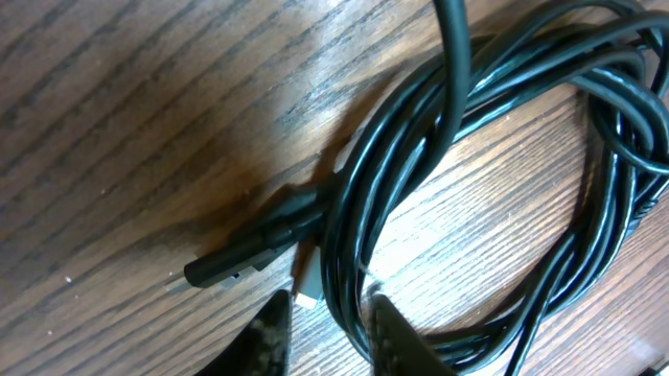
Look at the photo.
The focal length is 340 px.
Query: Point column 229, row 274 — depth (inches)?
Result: 3.9
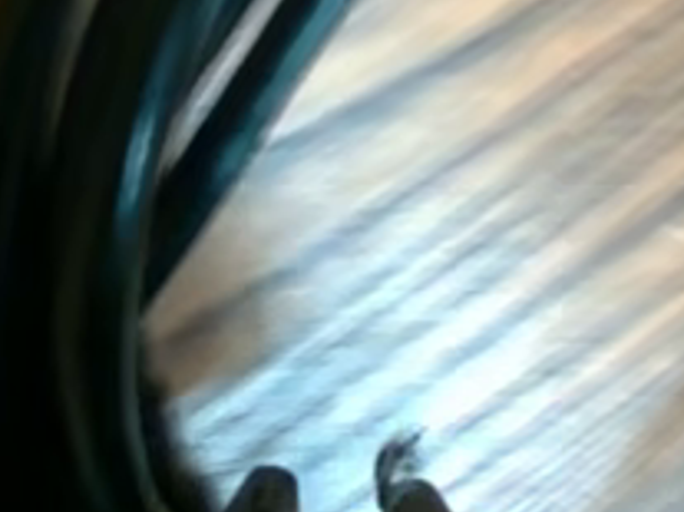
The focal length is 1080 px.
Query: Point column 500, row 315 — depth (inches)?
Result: 4.8
